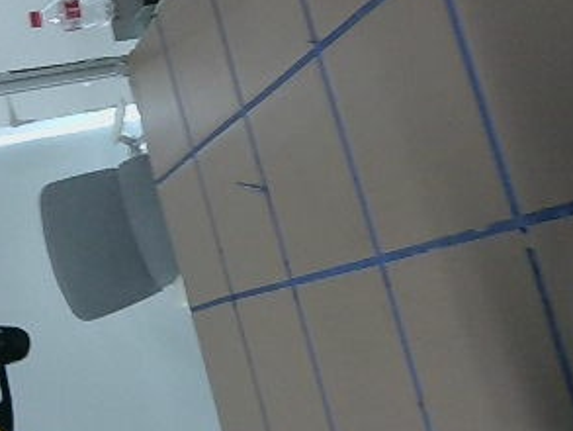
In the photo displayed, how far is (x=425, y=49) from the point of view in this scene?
2.763 ft

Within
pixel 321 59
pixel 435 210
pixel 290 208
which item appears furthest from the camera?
pixel 290 208

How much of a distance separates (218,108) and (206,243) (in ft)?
0.897

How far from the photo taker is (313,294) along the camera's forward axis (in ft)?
3.826

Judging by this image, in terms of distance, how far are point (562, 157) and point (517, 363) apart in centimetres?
20.3

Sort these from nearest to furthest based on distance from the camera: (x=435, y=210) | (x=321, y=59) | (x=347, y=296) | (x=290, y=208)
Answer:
(x=435, y=210), (x=321, y=59), (x=347, y=296), (x=290, y=208)

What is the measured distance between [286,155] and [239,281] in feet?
1.013

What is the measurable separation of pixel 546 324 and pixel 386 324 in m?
0.262

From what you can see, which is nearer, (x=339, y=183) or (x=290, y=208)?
(x=339, y=183)

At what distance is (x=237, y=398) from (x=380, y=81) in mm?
768

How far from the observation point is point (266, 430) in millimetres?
1428

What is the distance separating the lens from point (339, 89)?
0.996 m

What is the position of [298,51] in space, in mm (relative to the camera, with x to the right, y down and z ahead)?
(13, -189, 1060)

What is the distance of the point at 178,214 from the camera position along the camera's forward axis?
5.206 ft

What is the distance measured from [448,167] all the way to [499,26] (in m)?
0.149

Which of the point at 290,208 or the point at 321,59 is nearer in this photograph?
the point at 321,59

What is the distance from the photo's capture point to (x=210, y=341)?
1.589 metres

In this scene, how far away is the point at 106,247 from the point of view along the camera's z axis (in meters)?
2.215

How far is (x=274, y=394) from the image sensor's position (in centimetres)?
136.1

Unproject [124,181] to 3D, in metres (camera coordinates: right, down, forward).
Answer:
(-0.397, -0.084, 2.205)

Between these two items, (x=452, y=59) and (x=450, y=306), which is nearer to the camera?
(x=452, y=59)

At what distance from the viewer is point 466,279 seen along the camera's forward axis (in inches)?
34.01

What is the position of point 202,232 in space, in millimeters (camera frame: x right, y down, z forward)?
(-138, 27, 1491)
